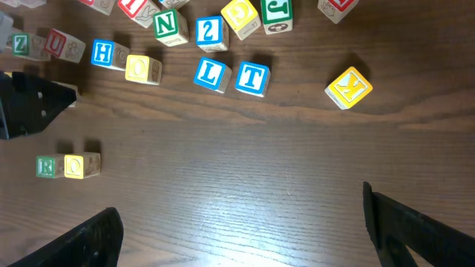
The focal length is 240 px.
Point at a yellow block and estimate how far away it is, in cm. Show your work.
Position in the image: (350, 87)
Opposite edges: (339, 77), (359, 100)
Size in the image = sqrt((359 - 339)^2 + (100 - 77)^2) = 30 px
Physical size: about 2.9 cm
Distance from the camera = focal length * physical size / size in the image = 240 * 2.9 / 30 = 23.2 cm
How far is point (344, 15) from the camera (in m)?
0.243
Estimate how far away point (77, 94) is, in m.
0.337
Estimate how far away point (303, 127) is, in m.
0.270
